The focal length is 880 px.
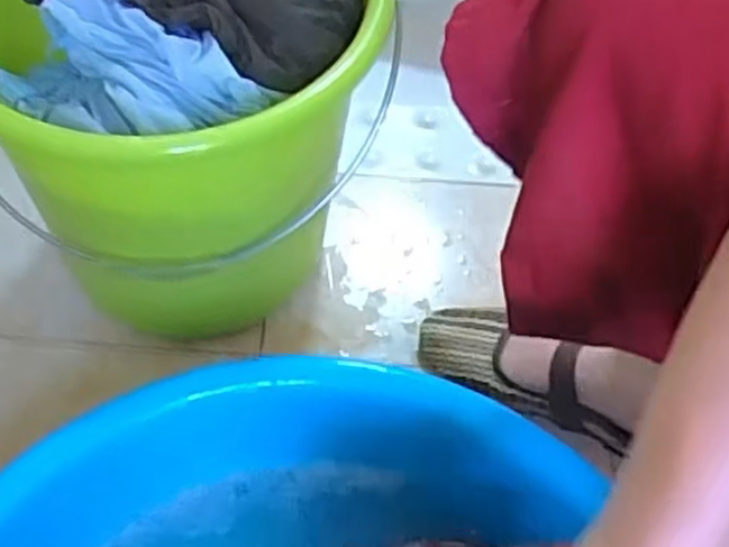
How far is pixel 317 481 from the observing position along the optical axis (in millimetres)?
621

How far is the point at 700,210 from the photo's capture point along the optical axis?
1.357 ft

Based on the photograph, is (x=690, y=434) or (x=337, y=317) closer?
(x=690, y=434)

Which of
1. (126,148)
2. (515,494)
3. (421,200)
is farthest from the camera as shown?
(421,200)

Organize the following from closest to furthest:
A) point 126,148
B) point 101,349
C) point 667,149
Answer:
point 667,149 → point 126,148 → point 101,349

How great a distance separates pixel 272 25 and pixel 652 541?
15.64 inches

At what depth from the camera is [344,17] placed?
0.588 meters

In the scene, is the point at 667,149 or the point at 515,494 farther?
the point at 515,494

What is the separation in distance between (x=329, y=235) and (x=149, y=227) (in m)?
0.262

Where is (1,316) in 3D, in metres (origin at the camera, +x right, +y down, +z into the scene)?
(-0.320, 0.038, 0.765)

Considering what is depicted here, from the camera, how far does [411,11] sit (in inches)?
43.87

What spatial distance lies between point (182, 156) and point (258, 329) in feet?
0.902

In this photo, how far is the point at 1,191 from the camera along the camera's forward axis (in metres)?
0.619

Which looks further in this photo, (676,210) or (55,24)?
(55,24)

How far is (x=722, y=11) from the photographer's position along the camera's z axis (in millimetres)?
359

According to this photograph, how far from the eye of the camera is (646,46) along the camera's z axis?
0.366 m

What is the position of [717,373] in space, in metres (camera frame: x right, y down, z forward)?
(0.127, 0.036, 0.326)

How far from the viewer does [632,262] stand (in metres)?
0.441

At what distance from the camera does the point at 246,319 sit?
29.74 inches

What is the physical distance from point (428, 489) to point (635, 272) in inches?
9.31

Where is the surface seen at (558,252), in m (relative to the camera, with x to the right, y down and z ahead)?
(0.098, -0.011, 0.448)

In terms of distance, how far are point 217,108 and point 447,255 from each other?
13.12 inches

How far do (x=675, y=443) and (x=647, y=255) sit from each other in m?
0.127
